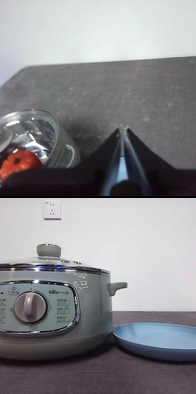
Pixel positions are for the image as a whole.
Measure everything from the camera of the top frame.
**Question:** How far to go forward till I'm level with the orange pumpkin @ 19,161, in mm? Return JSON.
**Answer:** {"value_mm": 196}

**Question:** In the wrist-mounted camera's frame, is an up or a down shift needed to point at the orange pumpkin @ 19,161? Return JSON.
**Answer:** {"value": "down"}

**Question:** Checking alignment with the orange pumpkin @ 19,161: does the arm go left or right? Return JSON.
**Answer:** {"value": "left"}

